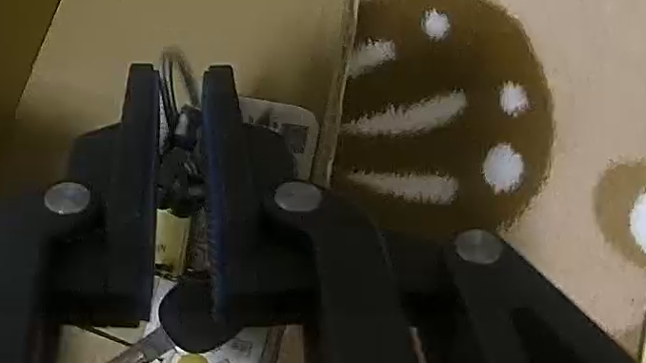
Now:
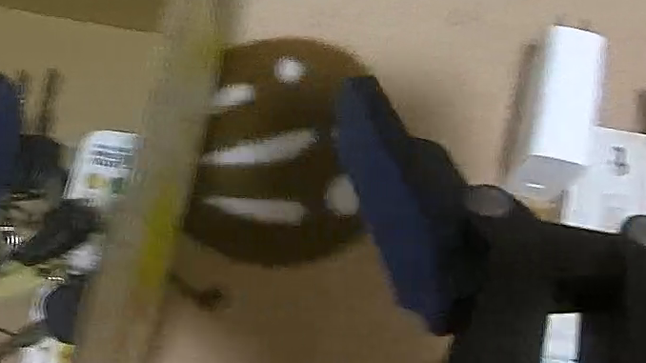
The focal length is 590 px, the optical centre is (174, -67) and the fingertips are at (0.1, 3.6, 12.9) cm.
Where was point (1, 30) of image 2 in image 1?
out of view
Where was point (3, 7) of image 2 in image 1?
out of view
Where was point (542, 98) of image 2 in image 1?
out of view
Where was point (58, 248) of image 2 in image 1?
[190, 240]
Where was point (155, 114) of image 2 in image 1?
[337, 78]
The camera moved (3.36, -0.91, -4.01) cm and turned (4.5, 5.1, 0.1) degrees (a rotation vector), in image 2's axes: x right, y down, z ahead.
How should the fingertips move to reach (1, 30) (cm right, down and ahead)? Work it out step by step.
Same point in image 1: out of view, so can't triangulate
Depth by eye ≈ 31.4 cm
Right of the camera ≈ -9.6 cm
Down from the camera ≈ 5.4 cm
Offset = (right, down, depth) − fingertips = (-9.6, 5.4, 31.4) − (0.1, 3.6, 12.9) = (-9.7, 1.8, 18.5) cm
Between the fingers? no
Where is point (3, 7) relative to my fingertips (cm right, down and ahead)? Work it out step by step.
Same point in image 1: out of view, so can't triangulate
Depth by eye ≈ 32.4 cm
Right of the camera ≈ -9.7 cm
Down from the camera ≈ 4.2 cm
Offset = (right, down, depth) − fingertips = (-9.7, 4.2, 32.4) − (0.1, 3.6, 12.9) = (-9.8, 0.6, 19.5) cm
Between the fingers? no
